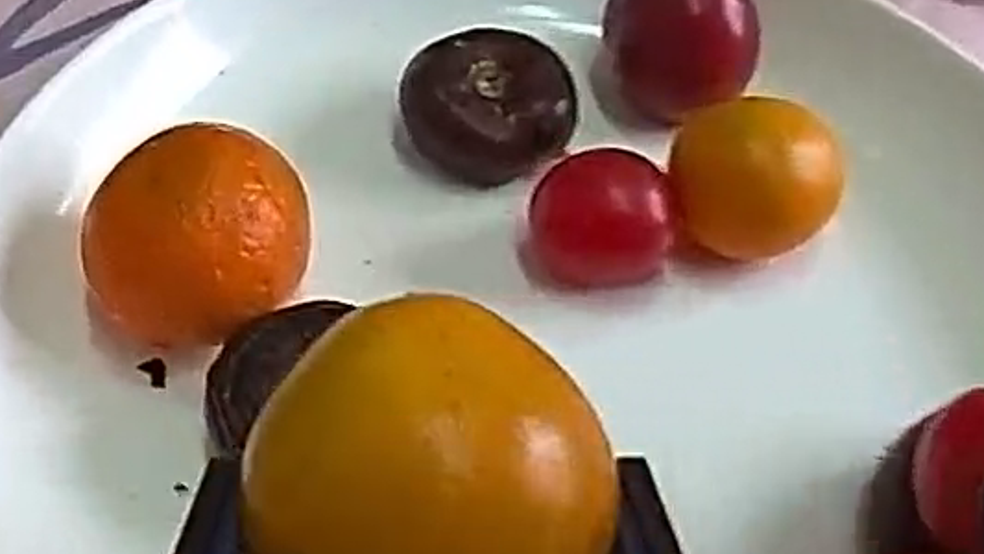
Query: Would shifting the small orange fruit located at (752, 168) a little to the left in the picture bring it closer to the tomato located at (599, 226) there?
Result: Yes.
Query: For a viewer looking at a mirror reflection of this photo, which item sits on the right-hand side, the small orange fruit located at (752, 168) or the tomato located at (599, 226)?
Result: The tomato.
